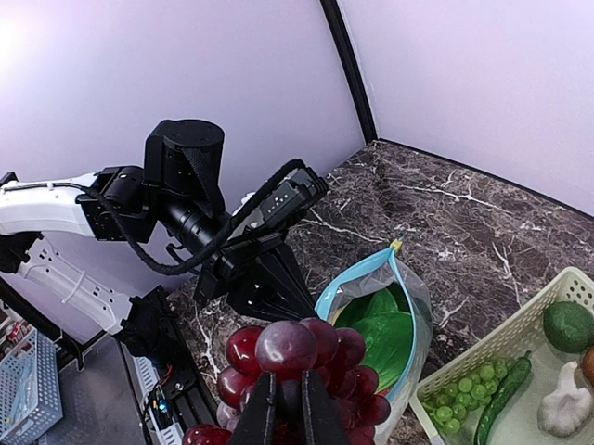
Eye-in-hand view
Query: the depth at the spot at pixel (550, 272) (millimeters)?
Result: Approx. 396 millimeters
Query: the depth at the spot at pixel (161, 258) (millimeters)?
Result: Approx. 701 millimeters
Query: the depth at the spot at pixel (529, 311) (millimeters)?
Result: Approx. 318 millimeters
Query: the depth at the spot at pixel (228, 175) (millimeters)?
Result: Approx. 725 millimeters
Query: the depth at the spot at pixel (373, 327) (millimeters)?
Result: Approx. 287 millimeters
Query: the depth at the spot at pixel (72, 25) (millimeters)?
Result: Approx. 415 millimeters
